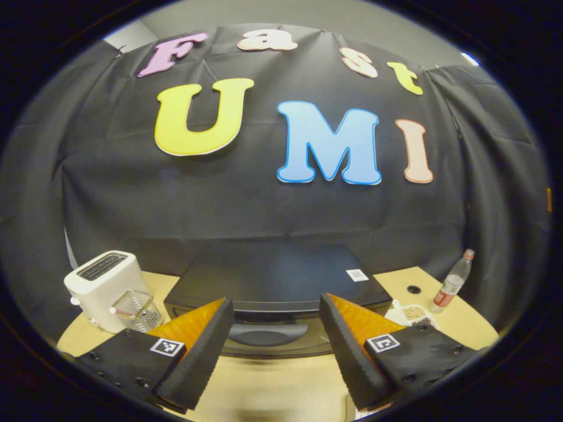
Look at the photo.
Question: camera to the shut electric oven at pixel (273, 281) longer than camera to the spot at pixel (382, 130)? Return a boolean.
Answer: false

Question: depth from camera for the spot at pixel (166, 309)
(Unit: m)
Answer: 0.205

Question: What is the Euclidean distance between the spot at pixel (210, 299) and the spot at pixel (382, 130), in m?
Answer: 0.742

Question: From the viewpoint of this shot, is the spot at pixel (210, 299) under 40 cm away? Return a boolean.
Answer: true

